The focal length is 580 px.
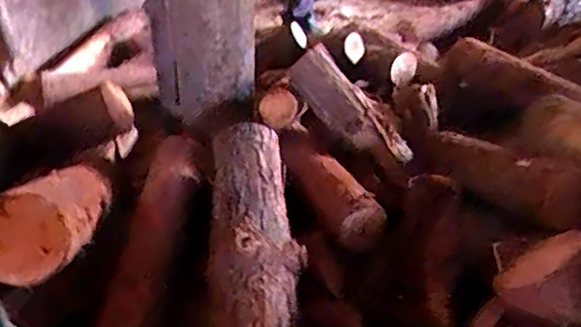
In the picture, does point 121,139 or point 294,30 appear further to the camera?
point 294,30

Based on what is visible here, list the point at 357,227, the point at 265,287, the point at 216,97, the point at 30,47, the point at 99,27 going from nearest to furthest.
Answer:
the point at 265,287, the point at 357,227, the point at 216,97, the point at 30,47, the point at 99,27

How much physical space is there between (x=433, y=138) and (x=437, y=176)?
0.326 ft

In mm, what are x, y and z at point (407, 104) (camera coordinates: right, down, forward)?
(261, -131, 1280)

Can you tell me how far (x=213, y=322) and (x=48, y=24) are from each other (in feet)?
4.682

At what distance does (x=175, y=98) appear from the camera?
125.3 centimetres

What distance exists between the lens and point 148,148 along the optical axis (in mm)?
1522

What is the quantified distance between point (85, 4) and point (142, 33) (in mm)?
210

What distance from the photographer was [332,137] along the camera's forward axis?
122.5cm

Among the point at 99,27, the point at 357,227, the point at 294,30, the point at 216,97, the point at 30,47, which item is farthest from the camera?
the point at 99,27

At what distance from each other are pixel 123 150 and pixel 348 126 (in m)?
0.526

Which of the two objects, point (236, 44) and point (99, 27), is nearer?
point (236, 44)

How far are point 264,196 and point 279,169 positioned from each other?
0.075 meters

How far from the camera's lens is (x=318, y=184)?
106.0 cm

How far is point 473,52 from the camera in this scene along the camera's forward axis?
1.357 m

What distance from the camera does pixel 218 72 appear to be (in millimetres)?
1102

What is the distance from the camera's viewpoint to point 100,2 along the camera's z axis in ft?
6.719

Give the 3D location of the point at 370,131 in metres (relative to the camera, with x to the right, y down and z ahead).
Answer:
(0.162, -0.064, 1.163)

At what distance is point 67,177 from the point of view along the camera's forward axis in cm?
96.7

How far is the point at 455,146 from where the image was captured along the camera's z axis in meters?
1.129

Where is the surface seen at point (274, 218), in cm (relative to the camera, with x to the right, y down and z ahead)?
(-2.6, 8.7, 91.8)

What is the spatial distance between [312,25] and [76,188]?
55.53 inches

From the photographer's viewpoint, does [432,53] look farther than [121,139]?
Yes
